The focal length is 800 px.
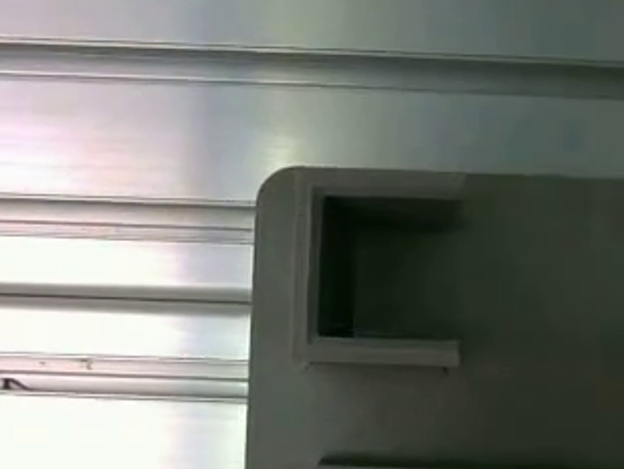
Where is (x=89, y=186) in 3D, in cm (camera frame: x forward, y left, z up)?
(21.1, 5.5, 1.1)

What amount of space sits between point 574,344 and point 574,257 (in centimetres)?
2.1

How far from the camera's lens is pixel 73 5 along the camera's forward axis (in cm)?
21.8

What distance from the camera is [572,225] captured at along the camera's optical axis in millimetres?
191

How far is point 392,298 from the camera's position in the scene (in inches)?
7.61

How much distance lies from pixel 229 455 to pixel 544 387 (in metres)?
0.080

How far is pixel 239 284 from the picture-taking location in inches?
8.04

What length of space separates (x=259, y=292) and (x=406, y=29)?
0.251ft

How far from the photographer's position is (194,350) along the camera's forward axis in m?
0.203

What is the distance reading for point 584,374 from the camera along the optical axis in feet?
0.610

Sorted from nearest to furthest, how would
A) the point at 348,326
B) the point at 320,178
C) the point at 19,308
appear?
the point at 320,178
the point at 348,326
the point at 19,308

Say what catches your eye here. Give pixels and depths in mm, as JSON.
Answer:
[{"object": "grey plastic fixture tray", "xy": [606, 334], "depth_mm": 187}]

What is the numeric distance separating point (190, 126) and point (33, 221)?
47mm

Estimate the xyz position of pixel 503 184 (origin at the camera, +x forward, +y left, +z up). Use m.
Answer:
(0.195, -0.047, 0.012)

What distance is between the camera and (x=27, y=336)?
20.9cm

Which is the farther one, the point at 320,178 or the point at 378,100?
the point at 378,100

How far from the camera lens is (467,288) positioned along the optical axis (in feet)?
0.629
